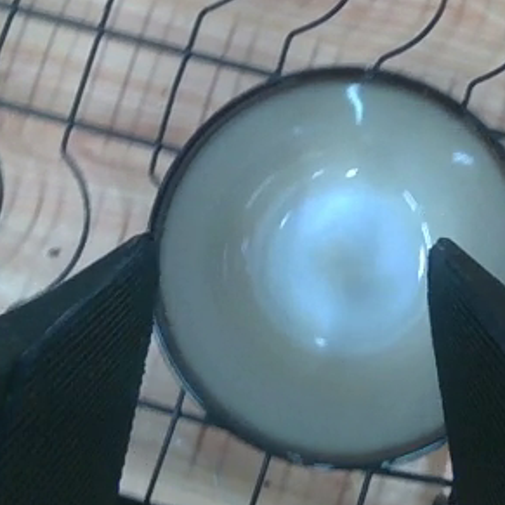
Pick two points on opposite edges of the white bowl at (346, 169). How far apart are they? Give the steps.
Physical size ≈ 11.1 cm
Edges: (222, 424), (448, 97)
Apparent size = √((448 - 222)² + (424 - 97)²) = 397 px
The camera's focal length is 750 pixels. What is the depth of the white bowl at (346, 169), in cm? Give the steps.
Depth = focal length · physical size / apparent size = 750 · 11.1 / 397 = 21.0 cm
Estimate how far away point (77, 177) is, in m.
0.301
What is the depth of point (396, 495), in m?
0.280
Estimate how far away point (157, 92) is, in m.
0.304
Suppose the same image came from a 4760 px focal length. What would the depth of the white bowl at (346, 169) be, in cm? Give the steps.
Depth = focal length · physical size / apparent size = 4760 · 11.1 / 397 = 133.1 cm
